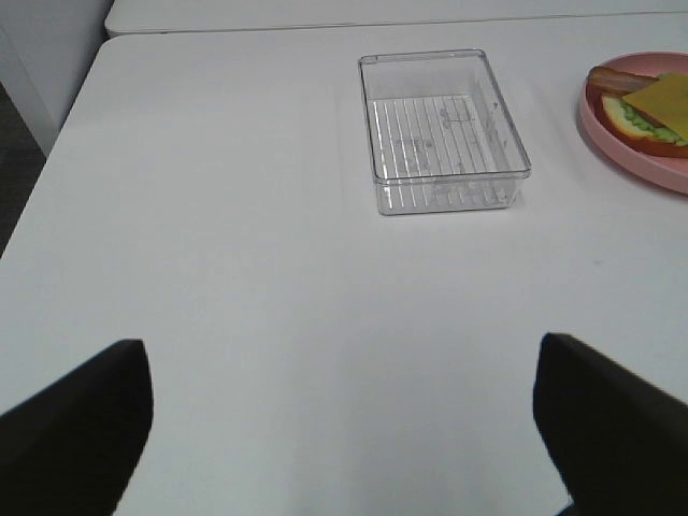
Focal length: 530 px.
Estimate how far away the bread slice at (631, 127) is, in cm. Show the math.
True size ≈ 8.6 cm
Edges: (599, 104), (674, 157)
Apparent size = √((674 − 599)² + (157 − 104)²) = 92 px
Depth = focal length × true size / apparent size = 530 × 8.6 / 92 = 49.5 cm
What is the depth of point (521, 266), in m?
0.44
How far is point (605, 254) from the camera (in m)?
0.45
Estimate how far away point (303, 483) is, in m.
0.33
